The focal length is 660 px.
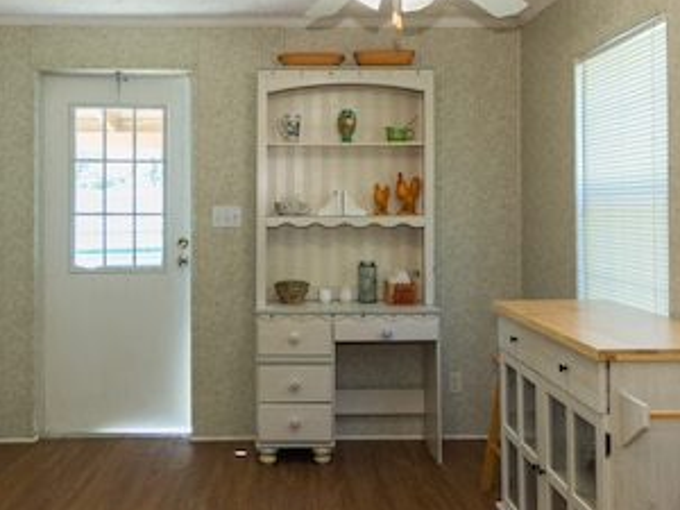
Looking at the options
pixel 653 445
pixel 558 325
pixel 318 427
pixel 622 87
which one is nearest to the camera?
pixel 653 445

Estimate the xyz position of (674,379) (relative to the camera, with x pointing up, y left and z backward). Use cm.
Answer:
(-33, -88, -186)

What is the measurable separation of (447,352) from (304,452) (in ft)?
3.29

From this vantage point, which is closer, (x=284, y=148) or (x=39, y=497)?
(x=39, y=497)

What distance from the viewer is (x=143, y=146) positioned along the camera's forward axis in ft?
12.7

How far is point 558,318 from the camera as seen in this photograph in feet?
7.78

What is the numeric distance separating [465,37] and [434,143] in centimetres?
70

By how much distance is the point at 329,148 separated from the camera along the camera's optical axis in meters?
3.88

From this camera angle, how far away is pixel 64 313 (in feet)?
12.6

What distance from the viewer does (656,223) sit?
2582 millimetres

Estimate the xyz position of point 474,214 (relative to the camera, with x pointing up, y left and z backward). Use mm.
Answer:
(247, -772, -3926)

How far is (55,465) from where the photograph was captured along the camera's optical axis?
343 cm

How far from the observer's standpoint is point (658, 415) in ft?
5.87

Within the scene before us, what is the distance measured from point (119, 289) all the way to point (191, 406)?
815 mm

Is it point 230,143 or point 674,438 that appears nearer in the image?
point 674,438

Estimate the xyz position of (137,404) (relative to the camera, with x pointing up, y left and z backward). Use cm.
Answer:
(-88, 122, -391)

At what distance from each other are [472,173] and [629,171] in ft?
3.98

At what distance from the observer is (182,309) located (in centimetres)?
391

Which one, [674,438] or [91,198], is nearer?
[674,438]

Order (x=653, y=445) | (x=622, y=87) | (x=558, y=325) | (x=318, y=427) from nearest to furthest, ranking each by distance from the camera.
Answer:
1. (x=653, y=445)
2. (x=558, y=325)
3. (x=622, y=87)
4. (x=318, y=427)

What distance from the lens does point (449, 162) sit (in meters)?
3.89

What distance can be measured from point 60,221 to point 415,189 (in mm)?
2096

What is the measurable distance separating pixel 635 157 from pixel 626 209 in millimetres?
222
